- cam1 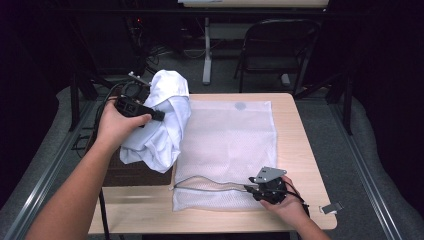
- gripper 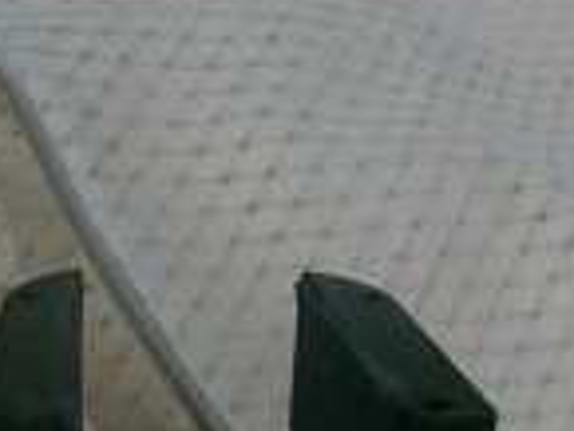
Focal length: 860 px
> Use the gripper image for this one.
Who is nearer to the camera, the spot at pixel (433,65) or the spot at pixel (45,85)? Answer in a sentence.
Checking the spot at pixel (433,65) against the spot at pixel (45,85), the one with less depth is the spot at pixel (45,85).
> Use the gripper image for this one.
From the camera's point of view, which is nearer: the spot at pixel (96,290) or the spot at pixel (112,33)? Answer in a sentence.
Of the spot at pixel (112,33) and the spot at pixel (96,290), the one nearer the lens is the spot at pixel (96,290).
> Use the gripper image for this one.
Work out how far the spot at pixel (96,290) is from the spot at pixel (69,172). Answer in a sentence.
The Euclidean distance from the spot at pixel (96,290) to the spot at pixel (69,172) measures 2.0cm.
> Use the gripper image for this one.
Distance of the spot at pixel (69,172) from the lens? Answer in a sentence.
As far as I can tell, the spot at pixel (69,172) is 13.4cm from the camera.
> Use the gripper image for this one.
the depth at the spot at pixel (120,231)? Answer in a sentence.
The spot at pixel (120,231) appears at a camera distance of 13.3cm.
